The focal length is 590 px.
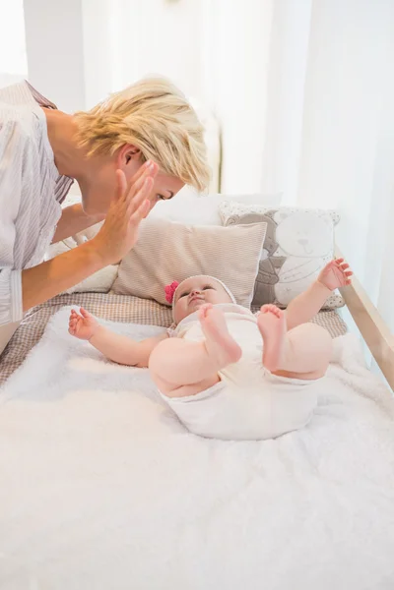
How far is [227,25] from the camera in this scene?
8.61 ft

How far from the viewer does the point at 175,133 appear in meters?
1.15

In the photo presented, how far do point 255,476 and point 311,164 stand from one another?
1.45 meters

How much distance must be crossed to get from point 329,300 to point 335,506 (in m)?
0.96

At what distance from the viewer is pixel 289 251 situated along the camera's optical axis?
71.2 inches

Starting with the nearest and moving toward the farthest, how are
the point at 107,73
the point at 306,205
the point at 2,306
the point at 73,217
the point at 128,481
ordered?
the point at 128,481
the point at 2,306
the point at 73,217
the point at 306,205
the point at 107,73

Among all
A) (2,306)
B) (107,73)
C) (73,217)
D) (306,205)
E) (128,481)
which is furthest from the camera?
(107,73)

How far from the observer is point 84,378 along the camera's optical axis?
1332 millimetres

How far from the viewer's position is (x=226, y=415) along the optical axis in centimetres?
108

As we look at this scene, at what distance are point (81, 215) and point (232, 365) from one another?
0.64 metres

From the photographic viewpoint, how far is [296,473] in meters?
0.99

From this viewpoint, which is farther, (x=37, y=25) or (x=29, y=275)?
(x=37, y=25)

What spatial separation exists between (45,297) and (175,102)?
1.54 ft

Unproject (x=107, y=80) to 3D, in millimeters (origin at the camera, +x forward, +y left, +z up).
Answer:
(2691, 405, 978)

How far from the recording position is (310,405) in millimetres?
1135

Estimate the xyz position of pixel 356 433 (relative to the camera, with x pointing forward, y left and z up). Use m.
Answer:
(1.13, -0.30, -0.26)

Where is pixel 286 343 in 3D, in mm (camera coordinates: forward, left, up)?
(1072, -161, -88)

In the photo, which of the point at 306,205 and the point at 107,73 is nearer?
the point at 306,205

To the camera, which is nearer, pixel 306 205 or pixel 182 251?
pixel 182 251

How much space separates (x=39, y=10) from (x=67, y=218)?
1.45 metres

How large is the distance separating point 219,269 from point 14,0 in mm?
1705

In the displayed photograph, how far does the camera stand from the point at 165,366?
110 centimetres

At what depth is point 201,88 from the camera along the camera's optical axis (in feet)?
9.33
